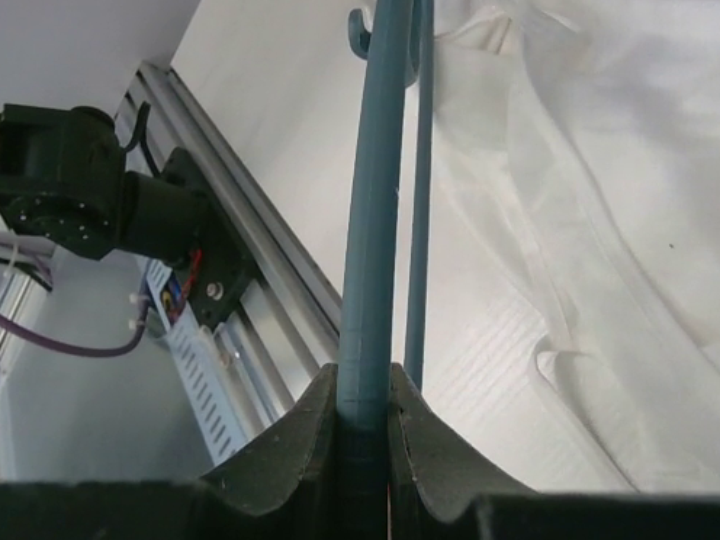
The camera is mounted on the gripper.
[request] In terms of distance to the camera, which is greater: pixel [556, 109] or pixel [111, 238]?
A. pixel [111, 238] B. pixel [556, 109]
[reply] A. pixel [111, 238]
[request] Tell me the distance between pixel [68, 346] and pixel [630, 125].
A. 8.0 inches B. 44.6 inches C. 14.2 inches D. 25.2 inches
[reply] C. 14.2 inches
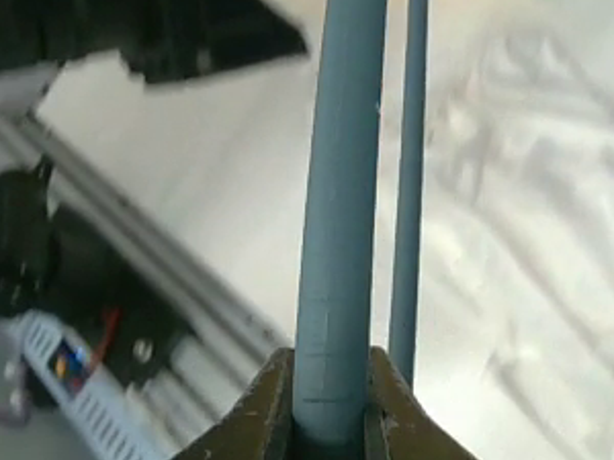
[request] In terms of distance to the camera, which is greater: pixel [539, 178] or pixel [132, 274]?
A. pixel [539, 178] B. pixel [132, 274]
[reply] B. pixel [132, 274]
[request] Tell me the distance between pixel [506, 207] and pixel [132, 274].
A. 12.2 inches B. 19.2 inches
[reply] A. 12.2 inches
